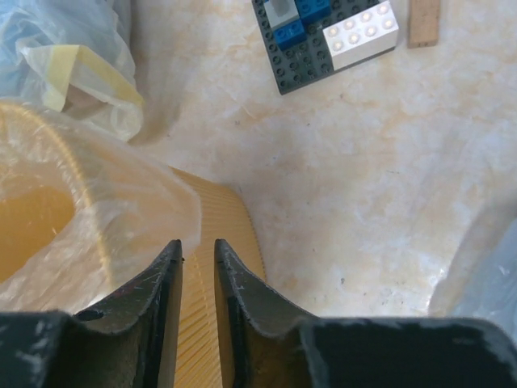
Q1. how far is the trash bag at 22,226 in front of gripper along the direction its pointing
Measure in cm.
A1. 11.0 centimetres

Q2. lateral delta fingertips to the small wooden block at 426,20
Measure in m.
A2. right: 0.228 metres

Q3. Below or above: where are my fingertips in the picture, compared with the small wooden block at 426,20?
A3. below

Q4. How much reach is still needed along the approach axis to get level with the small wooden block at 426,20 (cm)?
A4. 28.1 centimetres

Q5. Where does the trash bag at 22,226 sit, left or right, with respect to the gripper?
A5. left

